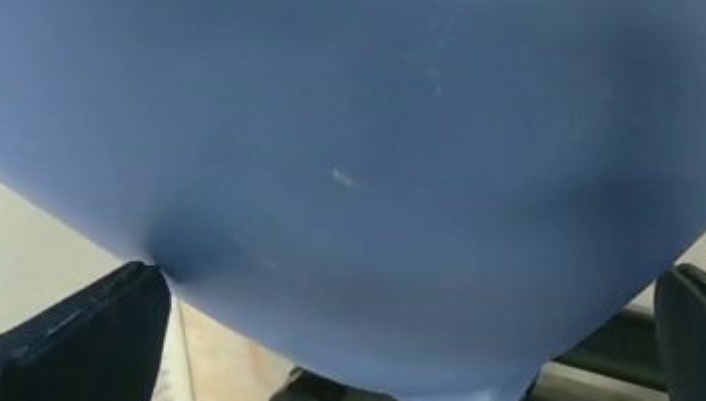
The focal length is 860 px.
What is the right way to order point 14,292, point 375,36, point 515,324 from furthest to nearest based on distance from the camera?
point 14,292 → point 515,324 → point 375,36

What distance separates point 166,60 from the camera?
122mm

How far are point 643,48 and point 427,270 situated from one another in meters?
0.046

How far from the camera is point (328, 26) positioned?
11.5 centimetres

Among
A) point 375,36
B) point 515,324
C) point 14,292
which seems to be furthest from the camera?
point 14,292

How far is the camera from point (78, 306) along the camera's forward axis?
4.76 inches

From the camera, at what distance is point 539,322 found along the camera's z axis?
0.450ft

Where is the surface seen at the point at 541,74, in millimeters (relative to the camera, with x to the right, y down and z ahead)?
(26, -17, 116)

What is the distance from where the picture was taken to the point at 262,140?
0.126m

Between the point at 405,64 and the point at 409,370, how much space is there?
0.055 m

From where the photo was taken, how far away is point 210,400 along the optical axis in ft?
1.724

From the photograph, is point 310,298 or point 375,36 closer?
point 375,36

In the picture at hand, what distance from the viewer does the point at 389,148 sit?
0.123m

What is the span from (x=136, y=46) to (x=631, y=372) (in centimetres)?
26.7

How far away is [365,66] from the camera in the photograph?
11.7 cm

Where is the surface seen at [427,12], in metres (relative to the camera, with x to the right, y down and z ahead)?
(0.010, -0.025, 0.112)

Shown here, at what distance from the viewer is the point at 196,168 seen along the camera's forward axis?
13.2cm

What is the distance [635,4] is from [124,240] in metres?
0.090

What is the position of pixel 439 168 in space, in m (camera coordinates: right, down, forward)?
(0.013, -0.005, 0.124)

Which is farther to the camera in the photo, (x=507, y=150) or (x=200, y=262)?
(x=200, y=262)

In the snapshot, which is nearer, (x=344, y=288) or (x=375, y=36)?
(x=375, y=36)

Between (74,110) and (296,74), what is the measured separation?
3.7 cm

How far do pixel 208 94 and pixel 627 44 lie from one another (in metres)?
0.059
